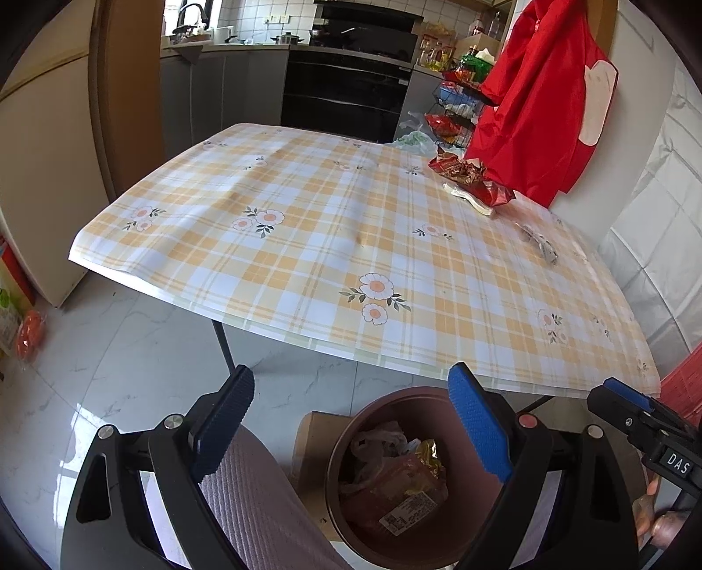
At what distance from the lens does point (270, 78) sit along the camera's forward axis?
1.492m

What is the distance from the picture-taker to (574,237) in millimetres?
572

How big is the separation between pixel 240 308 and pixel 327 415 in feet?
1.298

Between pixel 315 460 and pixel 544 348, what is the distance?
45.6 centimetres

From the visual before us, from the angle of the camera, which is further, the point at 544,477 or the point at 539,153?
the point at 539,153

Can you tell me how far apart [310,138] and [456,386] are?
0.653 metres

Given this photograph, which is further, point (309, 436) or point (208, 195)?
point (309, 436)

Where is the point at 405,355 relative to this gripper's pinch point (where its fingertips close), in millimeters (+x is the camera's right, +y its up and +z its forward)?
(53, -25, 113)

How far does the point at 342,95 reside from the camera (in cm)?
159.4

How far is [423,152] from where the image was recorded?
1149 millimetres

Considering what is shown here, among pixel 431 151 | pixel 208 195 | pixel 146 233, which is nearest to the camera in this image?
pixel 146 233

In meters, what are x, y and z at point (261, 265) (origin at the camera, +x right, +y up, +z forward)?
(-0.096, 0.028, 0.283)

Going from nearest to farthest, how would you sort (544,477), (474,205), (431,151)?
(544,477)
(474,205)
(431,151)

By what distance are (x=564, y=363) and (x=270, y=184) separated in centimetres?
51.4

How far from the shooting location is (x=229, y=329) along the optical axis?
750 mm

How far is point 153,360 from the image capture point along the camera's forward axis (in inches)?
24.49

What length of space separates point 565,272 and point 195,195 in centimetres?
70.1

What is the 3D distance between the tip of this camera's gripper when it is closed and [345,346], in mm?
110

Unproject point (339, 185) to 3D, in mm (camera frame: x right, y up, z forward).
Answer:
(-16, 179, 431)

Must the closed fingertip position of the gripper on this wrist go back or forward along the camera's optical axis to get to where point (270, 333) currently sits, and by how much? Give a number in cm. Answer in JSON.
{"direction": "forward", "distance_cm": 11.1}

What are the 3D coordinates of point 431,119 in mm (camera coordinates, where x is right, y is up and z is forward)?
(477, 994, 1278)

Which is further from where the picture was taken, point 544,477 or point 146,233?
point 146,233

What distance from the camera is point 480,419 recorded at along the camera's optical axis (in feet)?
0.255

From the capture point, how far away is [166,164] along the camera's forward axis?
0.411 meters

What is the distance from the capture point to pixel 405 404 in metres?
0.344

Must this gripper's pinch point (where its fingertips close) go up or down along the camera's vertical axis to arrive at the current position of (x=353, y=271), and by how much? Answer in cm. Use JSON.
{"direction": "up", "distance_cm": 5.8}

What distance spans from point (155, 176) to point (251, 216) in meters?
0.262
